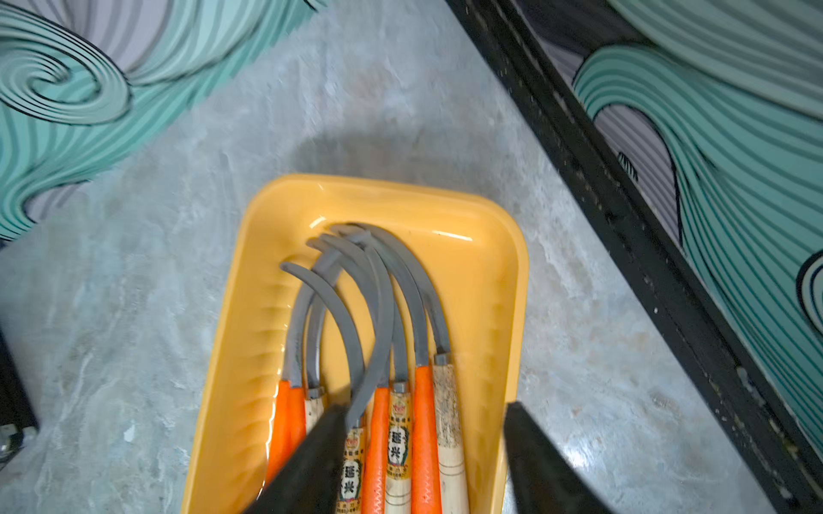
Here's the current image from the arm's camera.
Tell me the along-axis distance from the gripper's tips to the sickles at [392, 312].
About 16.6 centimeters.
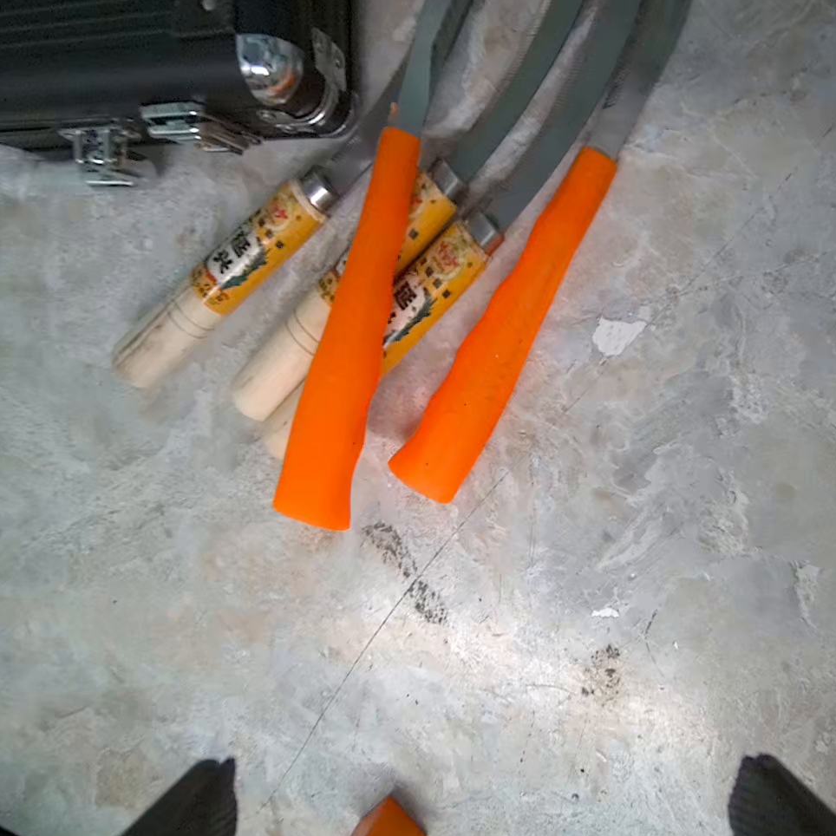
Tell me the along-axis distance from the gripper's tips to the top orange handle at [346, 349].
About 15.1 centimeters.
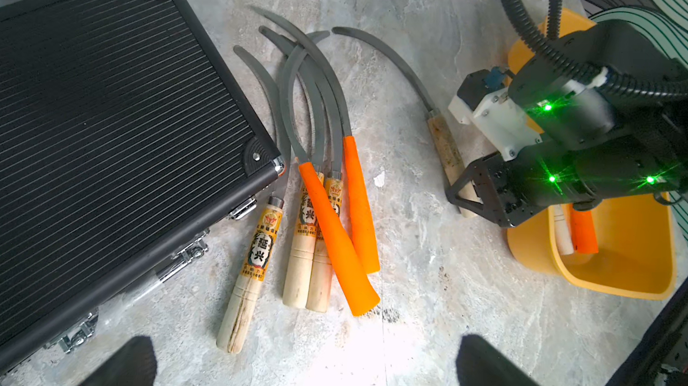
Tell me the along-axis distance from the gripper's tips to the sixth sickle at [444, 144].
About 30.7 centimeters.
